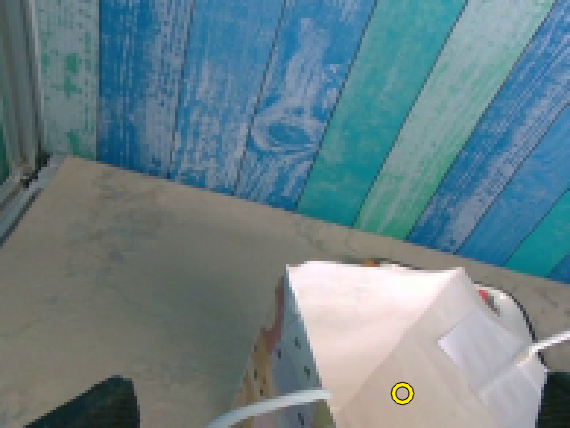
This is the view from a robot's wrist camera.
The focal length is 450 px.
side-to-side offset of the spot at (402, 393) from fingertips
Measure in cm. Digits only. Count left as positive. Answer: -4.9
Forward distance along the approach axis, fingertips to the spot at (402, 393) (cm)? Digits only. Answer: 17.8
